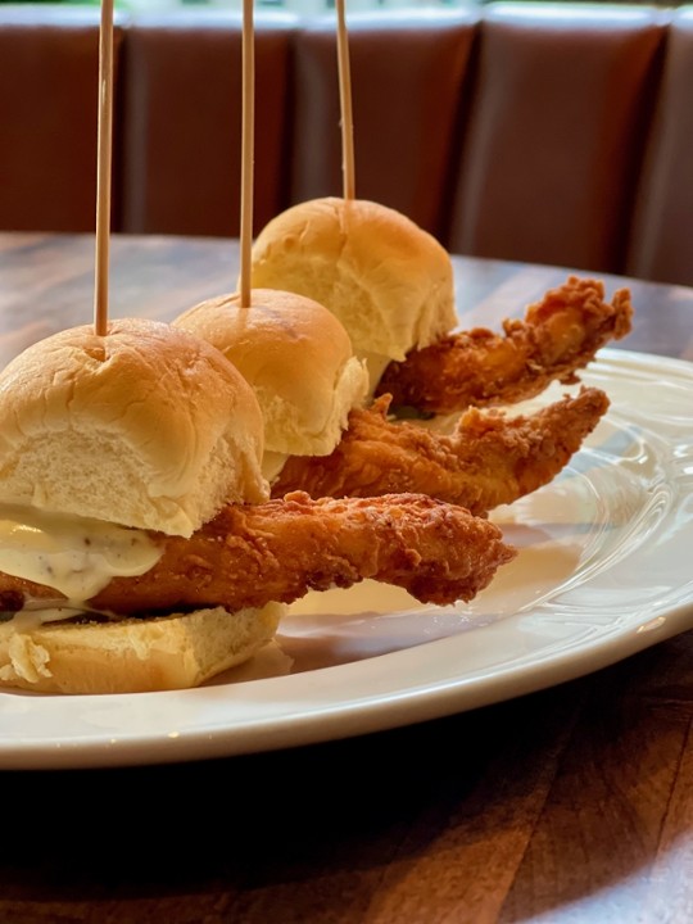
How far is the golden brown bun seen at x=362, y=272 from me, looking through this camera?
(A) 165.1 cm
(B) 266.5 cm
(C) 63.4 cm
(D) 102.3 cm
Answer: (C) 63.4 cm
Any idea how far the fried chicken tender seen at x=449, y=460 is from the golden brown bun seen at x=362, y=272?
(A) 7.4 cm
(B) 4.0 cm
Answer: (A) 7.4 cm
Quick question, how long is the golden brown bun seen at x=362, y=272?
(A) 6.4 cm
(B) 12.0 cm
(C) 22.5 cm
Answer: (A) 6.4 cm
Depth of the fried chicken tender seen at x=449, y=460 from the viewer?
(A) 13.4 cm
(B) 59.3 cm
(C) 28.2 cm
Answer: (B) 59.3 cm
